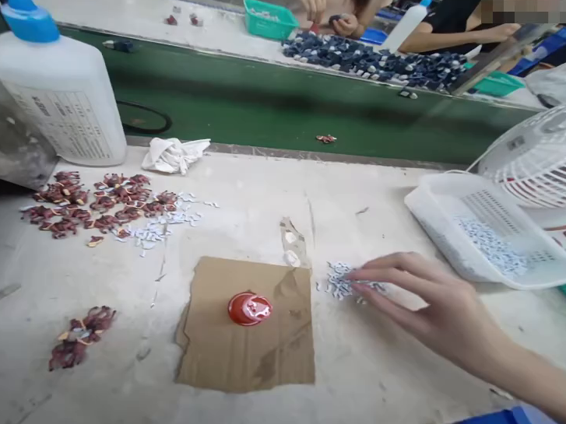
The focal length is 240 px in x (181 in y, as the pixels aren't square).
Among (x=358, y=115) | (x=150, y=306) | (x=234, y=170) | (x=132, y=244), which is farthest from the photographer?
(x=358, y=115)

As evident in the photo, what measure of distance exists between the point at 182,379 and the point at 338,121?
75.6 cm

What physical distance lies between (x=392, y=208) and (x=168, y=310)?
365 mm

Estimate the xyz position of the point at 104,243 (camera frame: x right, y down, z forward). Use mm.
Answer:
(-181, 43, 215)

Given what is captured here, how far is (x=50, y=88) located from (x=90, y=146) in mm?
82

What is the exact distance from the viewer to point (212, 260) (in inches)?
9.98

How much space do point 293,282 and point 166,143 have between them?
0.26 m

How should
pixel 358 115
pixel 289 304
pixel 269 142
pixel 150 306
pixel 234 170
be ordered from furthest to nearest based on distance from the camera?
pixel 358 115 > pixel 269 142 > pixel 234 170 > pixel 289 304 > pixel 150 306

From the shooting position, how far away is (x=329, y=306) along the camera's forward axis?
0.910 ft

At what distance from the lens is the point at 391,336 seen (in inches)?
11.19

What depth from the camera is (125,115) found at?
318 millimetres

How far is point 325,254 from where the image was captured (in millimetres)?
317

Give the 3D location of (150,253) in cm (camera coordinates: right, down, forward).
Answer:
(-13.7, 5.7, 22.9)

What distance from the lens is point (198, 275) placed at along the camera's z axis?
9.38 inches

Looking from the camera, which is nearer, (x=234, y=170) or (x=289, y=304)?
(x=289, y=304)

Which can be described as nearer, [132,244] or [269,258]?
[132,244]

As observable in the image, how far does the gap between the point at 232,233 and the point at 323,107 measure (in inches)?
22.66

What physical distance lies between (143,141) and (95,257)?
0.687 feet

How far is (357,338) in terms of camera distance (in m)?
0.27

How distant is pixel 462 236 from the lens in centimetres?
36.0

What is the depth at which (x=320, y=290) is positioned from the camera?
28.4 cm

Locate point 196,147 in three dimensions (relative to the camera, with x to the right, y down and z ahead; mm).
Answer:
(-119, -118, 315)
